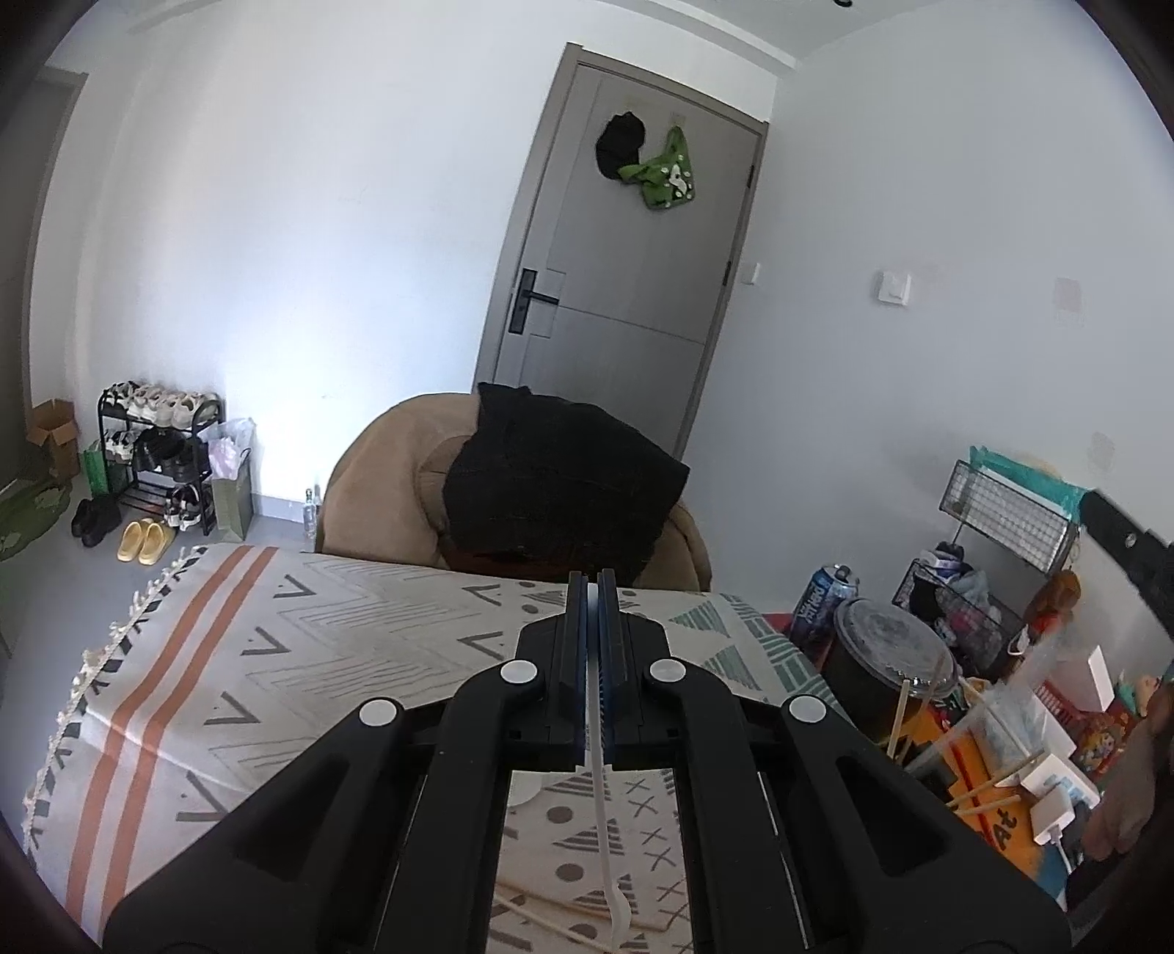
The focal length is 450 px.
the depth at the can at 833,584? 45.1 cm.
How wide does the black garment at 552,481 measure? 27.6 cm.
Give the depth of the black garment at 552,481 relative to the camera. 54.2 cm.
